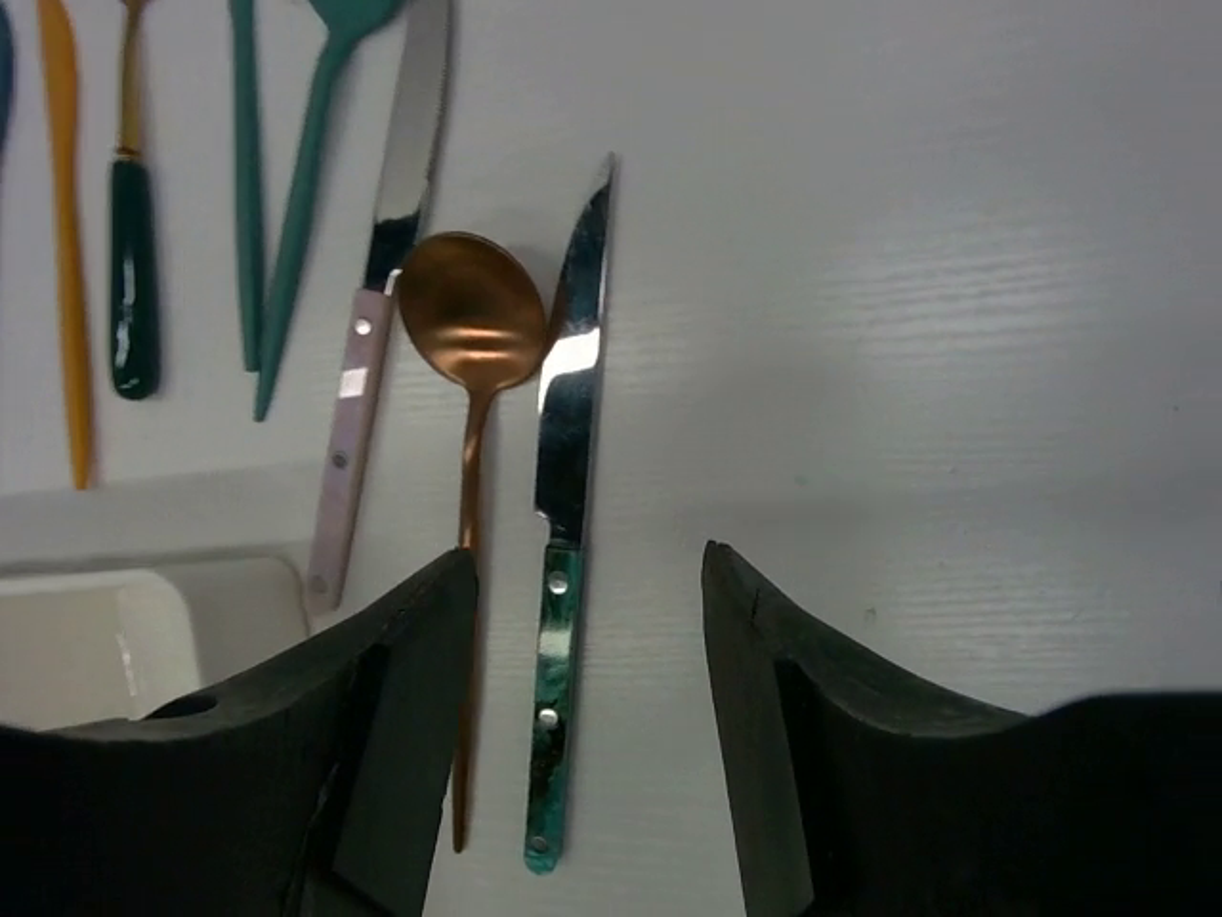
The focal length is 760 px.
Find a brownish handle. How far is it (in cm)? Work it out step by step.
Pixel: (371, 319)
Opposite edges: (318, 611), (376, 293)
Span in pixels = sqrt((376 - 318)**2 + (611 - 293)**2) = 323 px
True span ~ 11.4 cm
Depth = focal length * true span / span in pixels = 760 * 11.4 / 323 = 26.8 cm
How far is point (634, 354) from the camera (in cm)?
23.1
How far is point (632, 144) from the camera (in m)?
0.223
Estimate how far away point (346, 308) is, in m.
0.255
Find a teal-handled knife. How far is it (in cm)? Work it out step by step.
Pixel: (569, 381)
Opposite edges: (536, 872), (582, 209)
Span in pixels = sqrt((582 - 536)**2 + (872 - 209)**2) = 665 px
True span ~ 21.9 cm
Depth = focal length * true span / span in pixels = 760 * 21.9 / 665 = 25.0 cm
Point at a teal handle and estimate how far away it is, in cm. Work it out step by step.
Pixel: (134, 247)
Opposite edges: (135, 159), (135, 400)
Span in pixels = 400 - 159 = 241 px
True span ~ 8.5 cm
Depth = focal length * true span / span in pixels = 760 * 8.5 / 241 = 26.8 cm
